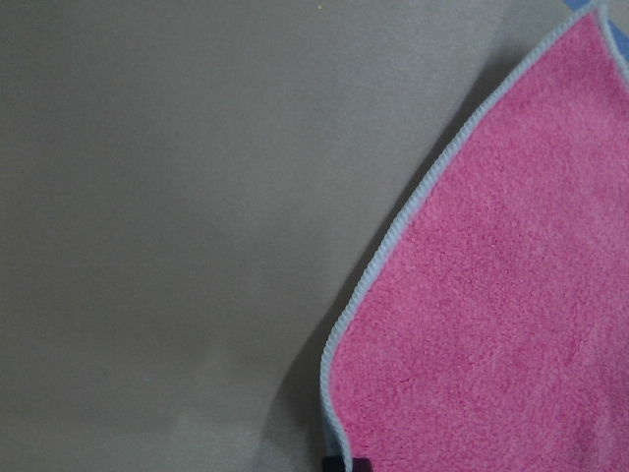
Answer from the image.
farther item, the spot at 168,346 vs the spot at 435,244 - the spot at 435,244
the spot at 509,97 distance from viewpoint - 198 mm
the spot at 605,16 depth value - 204 mm
